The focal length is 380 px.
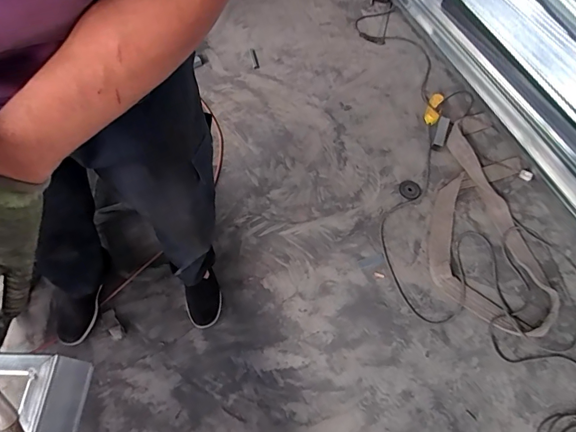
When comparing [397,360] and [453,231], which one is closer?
[397,360]

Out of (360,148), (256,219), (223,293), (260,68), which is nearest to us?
(223,293)

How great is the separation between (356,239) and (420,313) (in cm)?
31.9

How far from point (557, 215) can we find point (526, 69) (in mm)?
616

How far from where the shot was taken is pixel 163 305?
1.222 meters

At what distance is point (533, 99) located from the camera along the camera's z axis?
4.824ft

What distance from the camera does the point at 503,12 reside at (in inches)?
57.98

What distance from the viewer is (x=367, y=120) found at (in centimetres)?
160.3

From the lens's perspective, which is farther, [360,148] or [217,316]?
[360,148]

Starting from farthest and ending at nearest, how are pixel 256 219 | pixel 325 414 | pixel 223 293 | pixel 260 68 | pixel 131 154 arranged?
pixel 260 68
pixel 256 219
pixel 223 293
pixel 325 414
pixel 131 154

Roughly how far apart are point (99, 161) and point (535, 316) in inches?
52.78

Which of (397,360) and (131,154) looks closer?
(131,154)

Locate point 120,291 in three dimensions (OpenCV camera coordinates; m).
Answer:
(-0.541, 0.242, 1.233)

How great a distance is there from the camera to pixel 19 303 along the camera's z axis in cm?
40.0

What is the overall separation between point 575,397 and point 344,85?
4.538ft

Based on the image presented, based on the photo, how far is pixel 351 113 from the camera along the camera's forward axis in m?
1.611

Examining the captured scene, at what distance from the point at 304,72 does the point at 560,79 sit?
39.67 inches

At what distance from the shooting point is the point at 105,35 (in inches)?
12.32

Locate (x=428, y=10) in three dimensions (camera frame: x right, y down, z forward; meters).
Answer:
(0.661, -0.968, 1.775)

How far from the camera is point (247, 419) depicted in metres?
1.096

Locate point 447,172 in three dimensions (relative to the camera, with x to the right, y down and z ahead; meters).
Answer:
(0.620, -0.169, 1.474)

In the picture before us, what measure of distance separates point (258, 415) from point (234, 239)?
55.5cm

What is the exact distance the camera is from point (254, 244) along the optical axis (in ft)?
4.386
